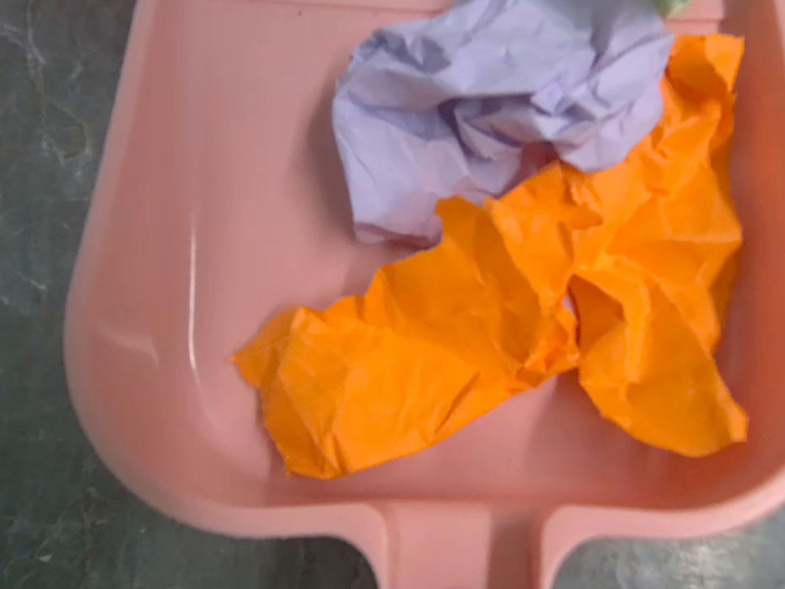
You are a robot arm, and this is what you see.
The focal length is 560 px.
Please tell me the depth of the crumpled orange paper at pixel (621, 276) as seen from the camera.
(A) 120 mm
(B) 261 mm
A
